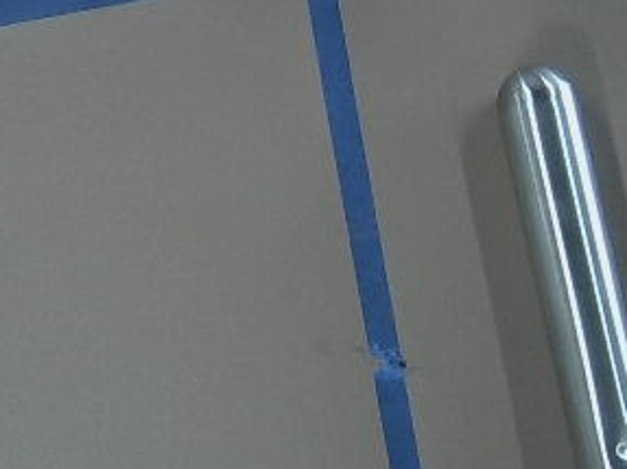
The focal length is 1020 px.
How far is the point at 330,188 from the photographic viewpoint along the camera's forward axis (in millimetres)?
332

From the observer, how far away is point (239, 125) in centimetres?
33.2

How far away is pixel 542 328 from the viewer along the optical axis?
1.089 feet

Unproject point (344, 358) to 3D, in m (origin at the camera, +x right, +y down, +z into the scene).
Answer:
(0.010, 0.041, 0.334)

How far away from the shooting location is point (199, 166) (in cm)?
33.3

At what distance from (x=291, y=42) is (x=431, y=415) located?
0.13m

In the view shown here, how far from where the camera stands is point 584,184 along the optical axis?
31.8 cm

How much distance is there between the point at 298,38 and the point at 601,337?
13.5 cm

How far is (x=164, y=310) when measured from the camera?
335 mm

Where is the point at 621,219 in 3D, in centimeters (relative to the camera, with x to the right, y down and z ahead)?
(9.9, -0.5, 33.0)

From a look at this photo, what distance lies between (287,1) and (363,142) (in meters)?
0.05

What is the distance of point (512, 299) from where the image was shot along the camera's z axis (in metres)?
0.33

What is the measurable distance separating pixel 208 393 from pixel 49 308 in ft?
0.20

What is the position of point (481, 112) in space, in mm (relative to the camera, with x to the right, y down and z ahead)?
(54, -40, 330)

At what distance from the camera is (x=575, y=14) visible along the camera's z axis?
329mm

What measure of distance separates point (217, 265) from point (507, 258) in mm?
95

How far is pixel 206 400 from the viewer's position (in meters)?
0.34

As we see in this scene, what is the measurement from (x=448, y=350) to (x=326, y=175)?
0.07 meters
